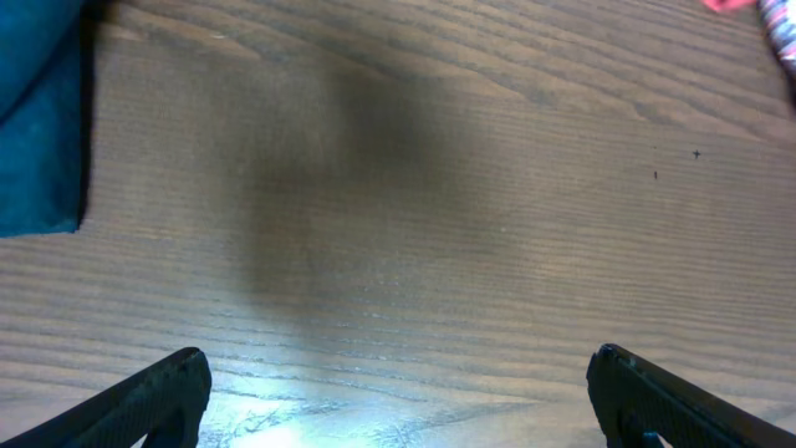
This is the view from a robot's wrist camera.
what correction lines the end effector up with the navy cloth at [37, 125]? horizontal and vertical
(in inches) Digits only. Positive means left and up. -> (+6.1, +1.4)
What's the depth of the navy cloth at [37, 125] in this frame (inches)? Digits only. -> 6.7
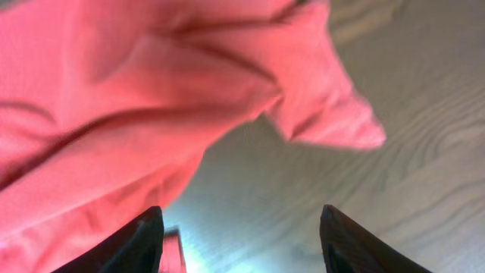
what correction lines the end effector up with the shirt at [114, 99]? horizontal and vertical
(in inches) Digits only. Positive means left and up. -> (+4.7, +0.2)
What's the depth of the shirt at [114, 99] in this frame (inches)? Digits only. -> 9.0
